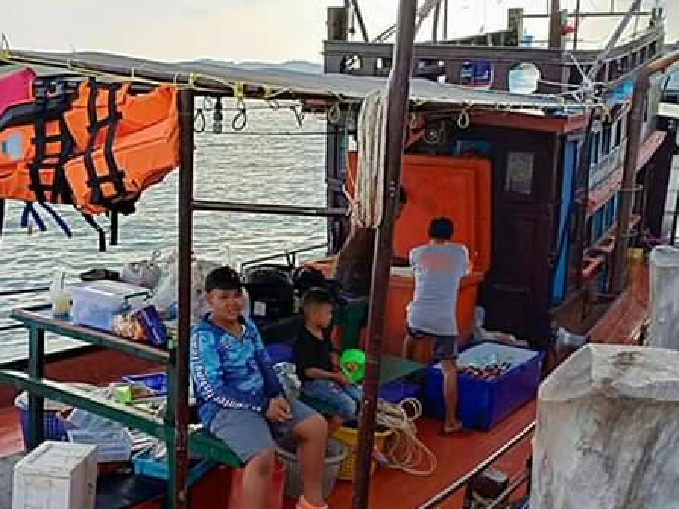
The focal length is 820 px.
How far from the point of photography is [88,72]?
2947mm

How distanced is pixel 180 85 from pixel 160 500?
230 cm

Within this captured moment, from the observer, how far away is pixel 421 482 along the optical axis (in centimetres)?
498

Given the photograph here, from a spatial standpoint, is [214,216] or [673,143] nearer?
[673,143]

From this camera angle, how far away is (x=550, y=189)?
22.6ft

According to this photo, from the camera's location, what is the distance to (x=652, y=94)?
38.4 feet

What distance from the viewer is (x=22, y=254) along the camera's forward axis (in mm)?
19873

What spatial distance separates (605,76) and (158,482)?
5.69 metres

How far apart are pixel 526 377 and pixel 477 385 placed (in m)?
0.64

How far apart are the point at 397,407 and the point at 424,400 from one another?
2.24ft

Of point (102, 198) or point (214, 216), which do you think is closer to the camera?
point (102, 198)

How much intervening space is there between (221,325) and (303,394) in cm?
99

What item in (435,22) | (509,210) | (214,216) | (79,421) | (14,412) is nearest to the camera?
(79,421)

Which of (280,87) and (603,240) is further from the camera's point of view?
(603,240)

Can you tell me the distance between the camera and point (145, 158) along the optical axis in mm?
2857

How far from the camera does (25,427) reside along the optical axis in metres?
4.63

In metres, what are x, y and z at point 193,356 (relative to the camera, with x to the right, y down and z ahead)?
(-0.72, 0.50, 3.97)

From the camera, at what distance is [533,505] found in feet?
6.63

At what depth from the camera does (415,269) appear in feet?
19.7

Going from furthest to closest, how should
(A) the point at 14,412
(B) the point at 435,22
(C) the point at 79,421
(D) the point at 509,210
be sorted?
1. (B) the point at 435,22
2. (D) the point at 509,210
3. (A) the point at 14,412
4. (C) the point at 79,421

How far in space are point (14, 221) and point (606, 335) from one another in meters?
18.2

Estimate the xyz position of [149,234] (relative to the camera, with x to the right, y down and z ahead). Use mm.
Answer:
(-5111, -535, 21707)

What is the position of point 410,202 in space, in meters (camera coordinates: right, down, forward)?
(0.62, -0.45, 7.33)
